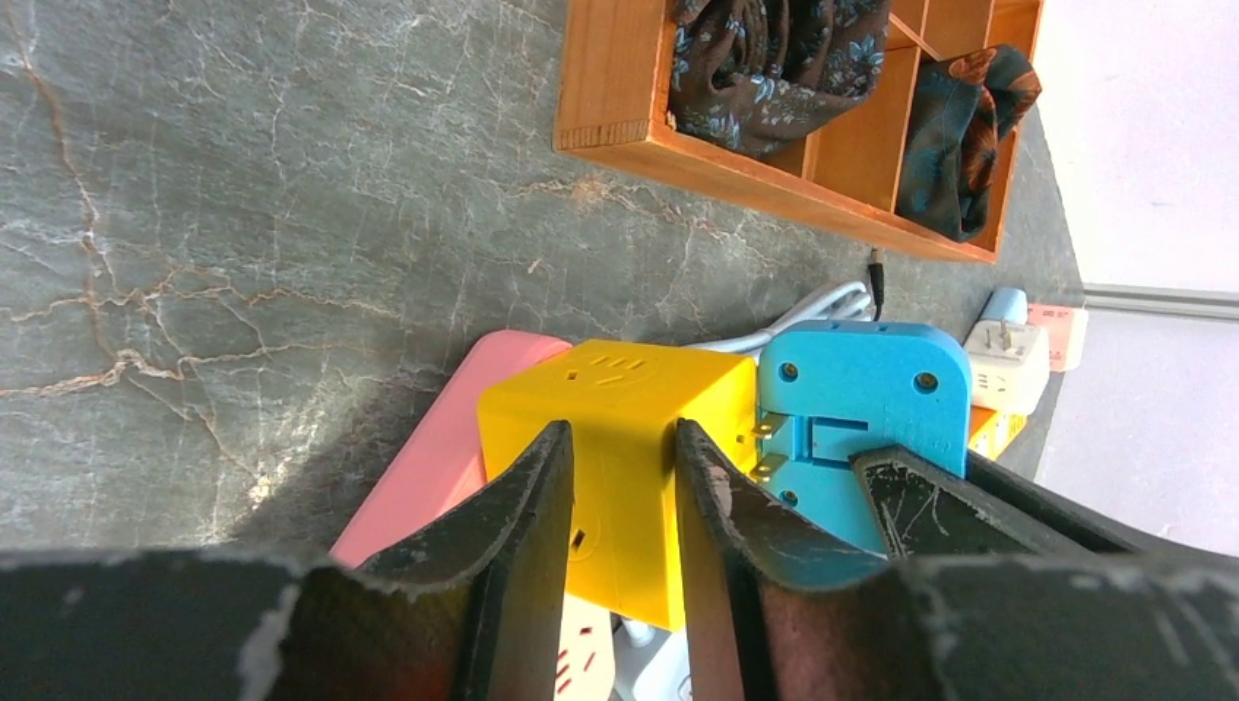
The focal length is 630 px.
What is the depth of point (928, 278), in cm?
47.4
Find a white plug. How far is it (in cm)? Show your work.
Location: (1008, 346)
Opposite edges: (999, 410), (1012, 325)
Size in pixels = √((1012 − 999)² + (410 − 325)²) = 86 px
Real size ≈ 7.3 cm
Distance = focal length × real size / size in pixels = 630 × 7.3 / 86 = 53.5 cm
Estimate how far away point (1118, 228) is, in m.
0.749
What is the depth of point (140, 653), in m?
0.031
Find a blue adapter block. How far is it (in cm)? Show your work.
Location: (862, 380)
Opposite edges: (759, 431), (966, 440)
Size in pixels = √((966 − 759)² + (440 − 431)²) = 207 px
Real size ≈ 5.4 cm
Distance = focal length × real size / size in pixels = 630 × 5.4 / 207 = 16.4 cm
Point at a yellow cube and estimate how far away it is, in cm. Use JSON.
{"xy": [621, 387], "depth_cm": 16.6}
